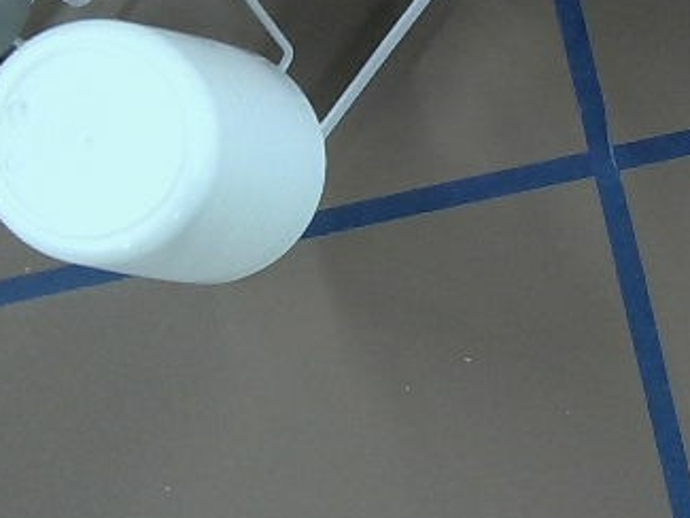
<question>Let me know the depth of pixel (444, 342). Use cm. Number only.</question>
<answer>37.6</answer>
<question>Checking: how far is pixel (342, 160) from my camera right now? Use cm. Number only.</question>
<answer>38.3</answer>
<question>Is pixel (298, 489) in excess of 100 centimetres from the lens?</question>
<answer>nope</answer>
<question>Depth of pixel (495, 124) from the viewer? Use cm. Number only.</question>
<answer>37.2</answer>
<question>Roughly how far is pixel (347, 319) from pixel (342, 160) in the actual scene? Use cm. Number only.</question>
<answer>6.1</answer>
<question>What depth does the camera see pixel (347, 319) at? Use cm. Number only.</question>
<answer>38.3</answer>
